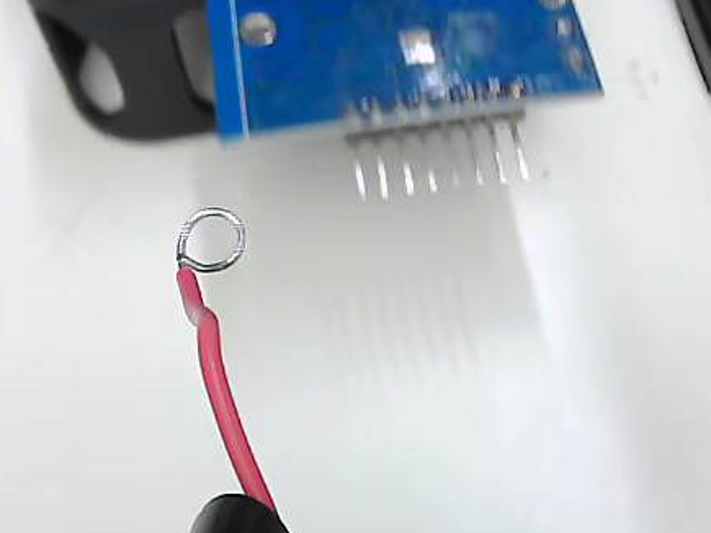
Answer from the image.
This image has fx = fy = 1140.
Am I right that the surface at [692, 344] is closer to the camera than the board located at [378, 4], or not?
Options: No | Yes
No
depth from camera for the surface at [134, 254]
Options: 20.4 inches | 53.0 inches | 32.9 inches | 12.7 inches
12.7 inches
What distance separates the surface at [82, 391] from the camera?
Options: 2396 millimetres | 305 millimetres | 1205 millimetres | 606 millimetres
305 millimetres
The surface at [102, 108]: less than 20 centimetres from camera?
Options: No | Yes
No
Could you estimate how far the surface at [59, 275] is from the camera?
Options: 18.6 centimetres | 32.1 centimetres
32.1 centimetres
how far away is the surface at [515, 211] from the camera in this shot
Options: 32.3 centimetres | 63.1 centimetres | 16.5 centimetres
32.3 centimetres
